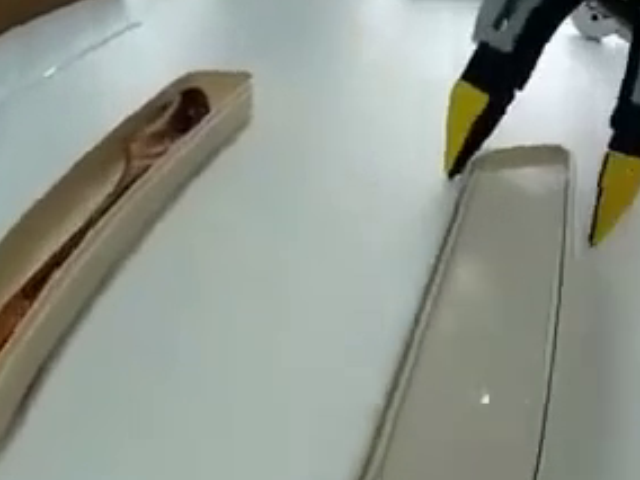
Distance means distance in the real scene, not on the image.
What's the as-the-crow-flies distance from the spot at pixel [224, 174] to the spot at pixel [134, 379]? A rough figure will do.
Approximately 12 centimetres.
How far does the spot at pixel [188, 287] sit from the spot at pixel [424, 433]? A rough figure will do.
roughly 11 centimetres
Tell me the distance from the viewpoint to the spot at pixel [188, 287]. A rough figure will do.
It's roughly 19 centimetres from the lens.
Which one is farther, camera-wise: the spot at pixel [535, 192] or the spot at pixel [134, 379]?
The spot at pixel [535, 192].
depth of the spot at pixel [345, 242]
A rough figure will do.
I'd estimate 20 centimetres.
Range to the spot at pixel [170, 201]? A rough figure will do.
Close to 23 centimetres.
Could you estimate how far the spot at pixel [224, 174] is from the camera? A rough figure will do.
Approximately 24 centimetres.
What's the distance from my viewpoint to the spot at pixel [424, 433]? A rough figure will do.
Roughly 13 centimetres from the viewpoint.
